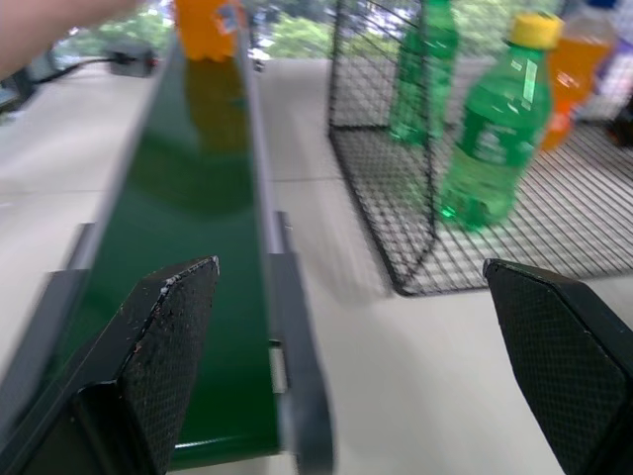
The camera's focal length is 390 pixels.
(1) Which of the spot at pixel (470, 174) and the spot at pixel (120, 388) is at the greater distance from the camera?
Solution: spot at pixel (470, 174)
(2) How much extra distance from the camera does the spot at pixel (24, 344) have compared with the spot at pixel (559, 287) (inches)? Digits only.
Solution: 3.1
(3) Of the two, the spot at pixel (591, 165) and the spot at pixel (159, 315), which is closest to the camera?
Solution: spot at pixel (159, 315)
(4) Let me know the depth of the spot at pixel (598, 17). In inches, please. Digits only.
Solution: 13.9
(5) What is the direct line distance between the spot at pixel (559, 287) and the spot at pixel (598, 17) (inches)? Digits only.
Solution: 16.1
